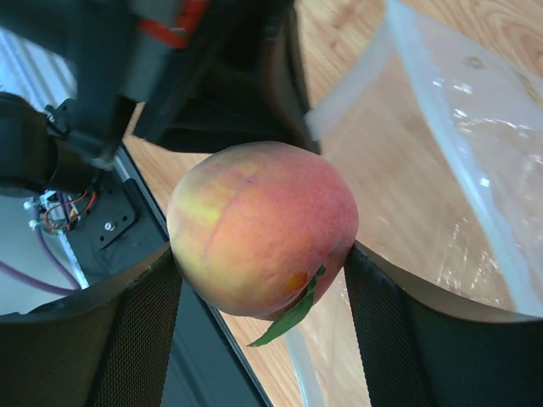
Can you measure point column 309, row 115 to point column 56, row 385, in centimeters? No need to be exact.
12

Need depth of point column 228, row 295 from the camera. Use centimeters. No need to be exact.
10

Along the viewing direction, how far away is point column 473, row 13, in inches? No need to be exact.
11

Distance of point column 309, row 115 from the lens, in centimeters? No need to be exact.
14

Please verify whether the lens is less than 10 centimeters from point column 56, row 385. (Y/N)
Y

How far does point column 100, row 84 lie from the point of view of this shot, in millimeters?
77

